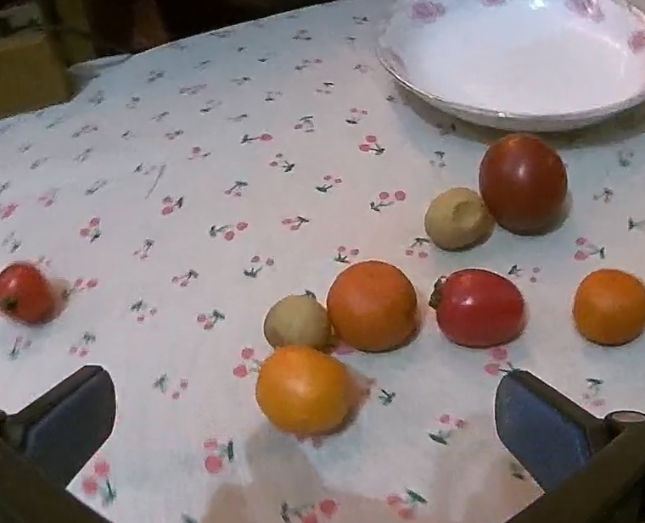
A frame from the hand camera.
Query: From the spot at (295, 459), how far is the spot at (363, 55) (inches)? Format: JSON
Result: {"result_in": 11.3}
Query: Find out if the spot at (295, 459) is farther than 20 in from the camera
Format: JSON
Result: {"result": false}
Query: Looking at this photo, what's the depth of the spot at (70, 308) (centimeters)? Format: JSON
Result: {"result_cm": 28.1}
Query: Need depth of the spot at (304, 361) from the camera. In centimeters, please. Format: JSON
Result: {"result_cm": 21.6}
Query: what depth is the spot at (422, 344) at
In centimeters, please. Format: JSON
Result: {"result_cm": 24.7}
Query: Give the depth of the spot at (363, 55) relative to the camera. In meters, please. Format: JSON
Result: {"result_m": 0.410}
